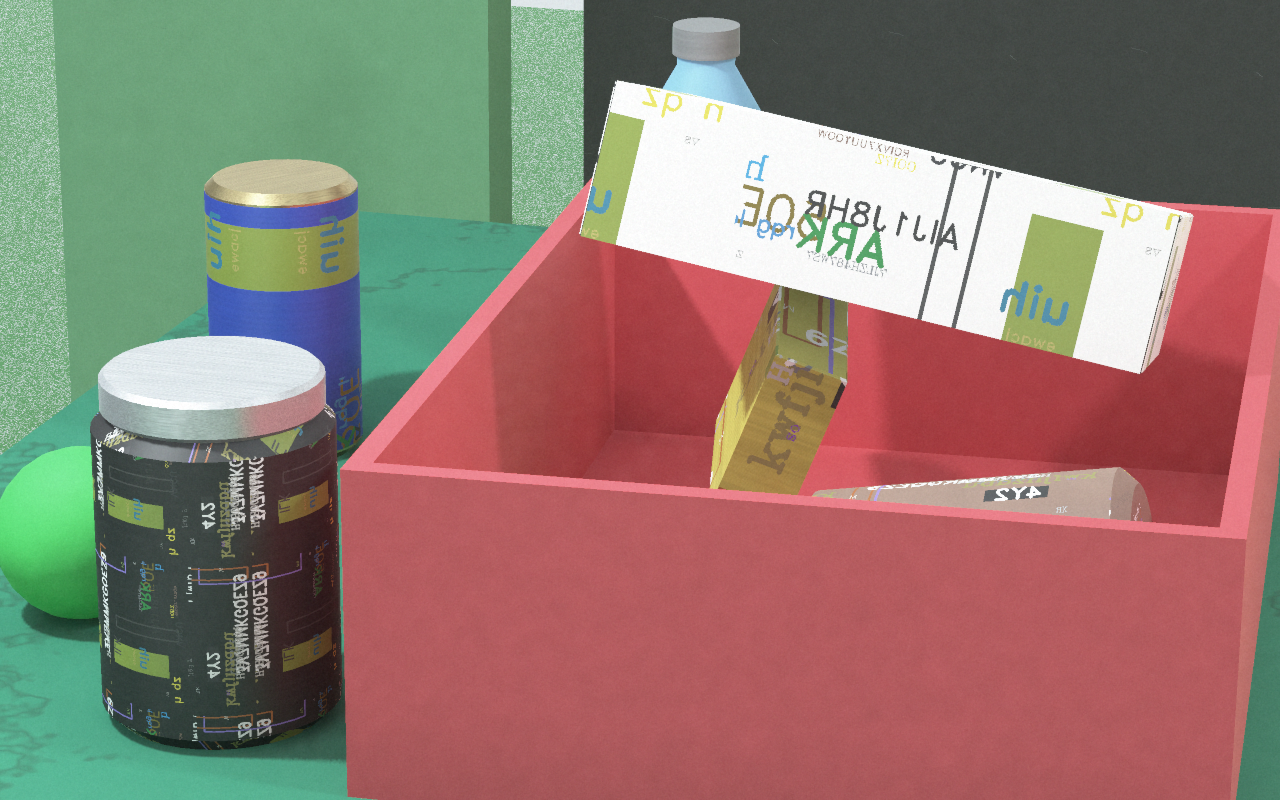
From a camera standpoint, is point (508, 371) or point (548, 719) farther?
point (508, 371)

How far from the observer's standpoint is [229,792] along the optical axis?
4.115 feet

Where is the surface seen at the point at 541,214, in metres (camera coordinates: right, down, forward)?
(-0.134, -0.253, 4.937)

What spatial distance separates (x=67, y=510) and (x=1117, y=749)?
42.0cm

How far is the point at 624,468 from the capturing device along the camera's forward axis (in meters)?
1.56

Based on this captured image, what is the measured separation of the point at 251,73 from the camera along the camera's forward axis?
348.6 cm

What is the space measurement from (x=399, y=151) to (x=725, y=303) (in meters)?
1.92

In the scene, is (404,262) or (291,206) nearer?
(291,206)

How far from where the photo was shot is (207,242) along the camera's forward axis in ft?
5.12

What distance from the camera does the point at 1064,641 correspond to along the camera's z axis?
117.9 centimetres

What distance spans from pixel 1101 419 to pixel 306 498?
0.43 metres

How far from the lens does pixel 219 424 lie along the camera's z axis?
124.7 cm

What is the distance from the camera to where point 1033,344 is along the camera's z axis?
4.297ft

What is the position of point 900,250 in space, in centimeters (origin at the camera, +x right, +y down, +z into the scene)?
(9.5, -5.4, 131.6)

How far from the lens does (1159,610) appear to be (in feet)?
3.83

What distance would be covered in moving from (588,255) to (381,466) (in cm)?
33.4

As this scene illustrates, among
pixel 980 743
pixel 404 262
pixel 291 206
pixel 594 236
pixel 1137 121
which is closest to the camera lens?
pixel 980 743

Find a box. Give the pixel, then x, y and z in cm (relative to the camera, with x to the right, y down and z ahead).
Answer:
(886,226), at (9.0, -6.3, 131.7)
